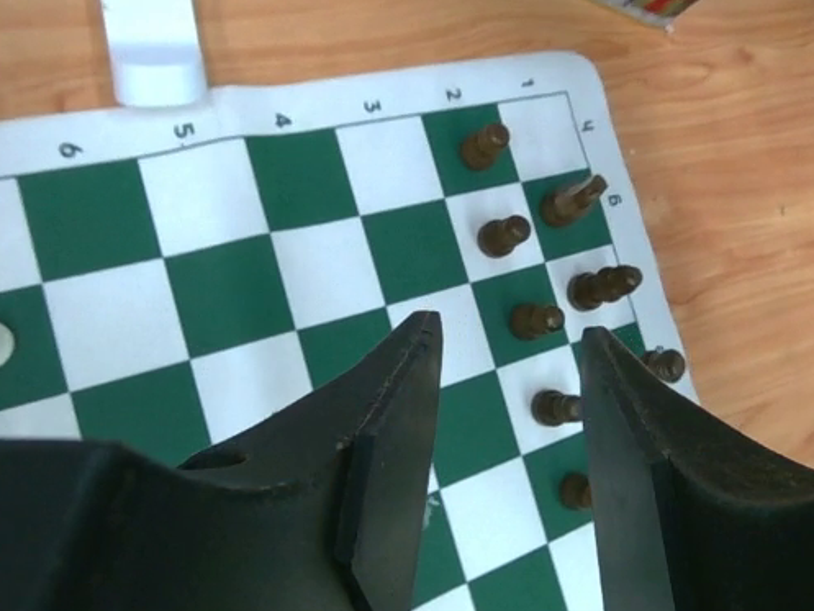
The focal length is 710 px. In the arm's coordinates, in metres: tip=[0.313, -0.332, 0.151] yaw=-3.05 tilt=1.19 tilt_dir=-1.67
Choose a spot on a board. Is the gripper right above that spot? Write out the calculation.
Board: at (231, 230)
Spot straight below the gripper: (360, 385)
Error right in the image ≈ -0.053 m
Error up in the image ≈ 0.053 m
Image right, in the arm's axes = (cos(yaw), sin(yaw)) = (cos(-3.05), sin(-3.05)) = (-0.996, -0.091)
Image up, in the arm's axes = (-sin(yaw), cos(yaw)) = (0.091, -0.996)
Move = error right * image right + error up * image up = -0.053 * (-0.996, -0.091) + 0.053 * (0.091, -0.996) = (0.058, -0.048) m
Goal = tip + move = (0.313, -0.332) + (0.058, -0.048) = (0.371, -0.380) m
Length of the move = sqrt(0.058^2 + (-0.048)^2) = 0.075 m
Lined up (within 0.02 m)? 0.075 >= 0.02, so no
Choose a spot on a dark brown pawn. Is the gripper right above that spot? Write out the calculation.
Dark brown pawn: at (487, 143)
Spot straight below the gripper: (360, 385)
Error right in the image ≈ 0.038 m
Error up in the image ≈ 0.097 m
Image right, in the arm's axes = (cos(yaw), sin(yaw)) = (cos(-3.05), sin(-3.05)) = (-0.996, -0.091)
Image up, in the arm's axes = (-sin(yaw), cos(yaw)) = (0.091, -0.996)
Move = error right * image right + error up * image up = 0.038 * (-0.996, -0.091) + 0.097 * (0.091, -0.996) = (-0.029, -0.100) m
Goal = tip + move = (0.313, -0.332) + (-0.029, -0.100) = (0.284, -0.432) m
Length of the move = sqrt((-0.029)^2 + (-0.100)^2) = 0.104 m
Lined up (within 0.02 m)? 0.104 >= 0.02, so no
